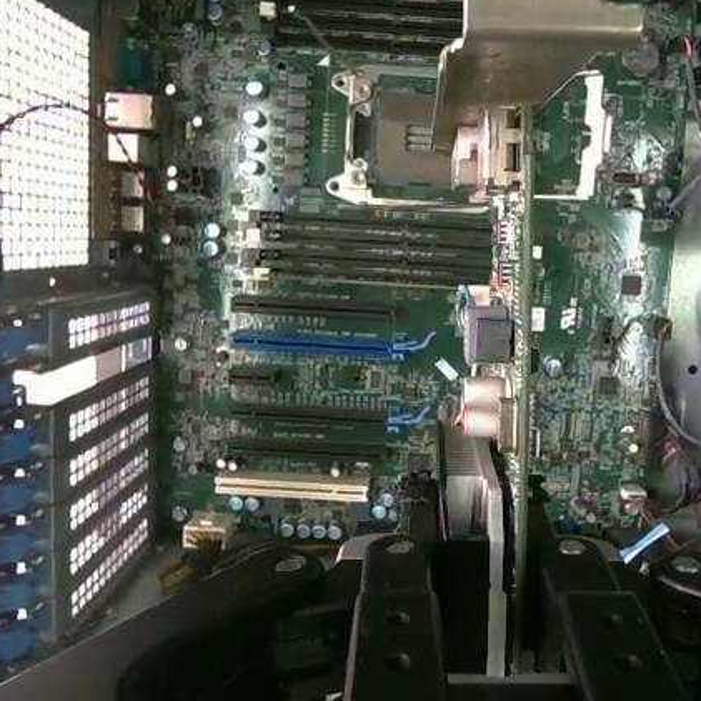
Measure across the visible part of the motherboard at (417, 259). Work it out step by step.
True size ≈ 28.1 cm
Edges: (157, 239), (665, 278)
Size in pixels = sqrt((665 - 157)^2 + (278 - 239)^2) = 509 px
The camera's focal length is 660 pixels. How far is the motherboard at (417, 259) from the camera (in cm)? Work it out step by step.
Depth = focal length * true size / size in pixels = 660 * 28.1 / 509 = 36.4 cm
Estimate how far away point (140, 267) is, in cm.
35.9
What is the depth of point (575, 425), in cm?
37.9
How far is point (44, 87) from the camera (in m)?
0.279
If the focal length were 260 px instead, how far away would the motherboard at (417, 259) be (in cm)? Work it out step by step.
Depth = focal length * true size / size in pixels = 260 * 28.1 / 509 = 14.4 cm
